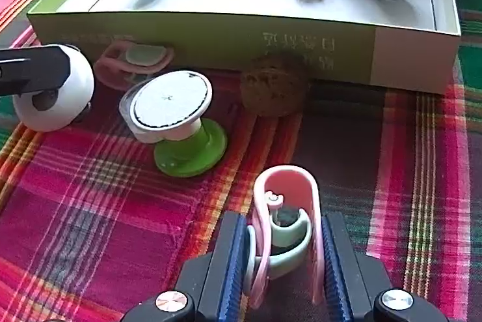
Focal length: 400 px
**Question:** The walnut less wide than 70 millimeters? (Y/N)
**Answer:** Y

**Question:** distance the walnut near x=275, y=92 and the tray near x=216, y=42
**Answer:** About 43 millimeters.

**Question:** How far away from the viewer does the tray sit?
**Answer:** It's about 187 millimeters away.

